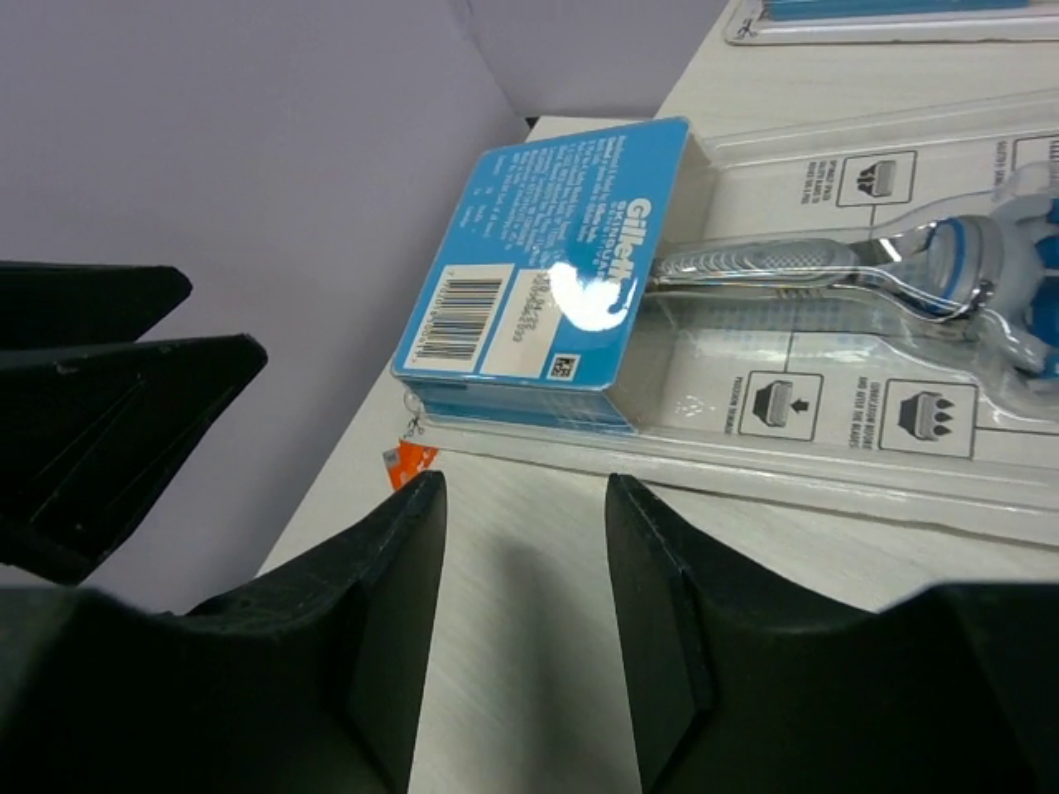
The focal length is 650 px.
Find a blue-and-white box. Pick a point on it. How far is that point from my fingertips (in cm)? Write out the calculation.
Where the fingertips would meet: at (513, 476), depth ≈ 14.9 cm
Blue-and-white box: at (527, 331), depth ≈ 16.2 cm
Ahead = object depth − fingertip depth = 16.2 − 14.9 = 1.3 cm
Right of the fingertips ≈ 0.3 cm
Down from the fingertips ≈ -3.4 cm
Distance = √(ahead² + right² + down²) = √(1.3² + 0.3² + (-3.4)²) = 3.7 cm
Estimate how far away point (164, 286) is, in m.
0.263
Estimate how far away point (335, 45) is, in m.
0.631
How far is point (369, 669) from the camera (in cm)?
8.4
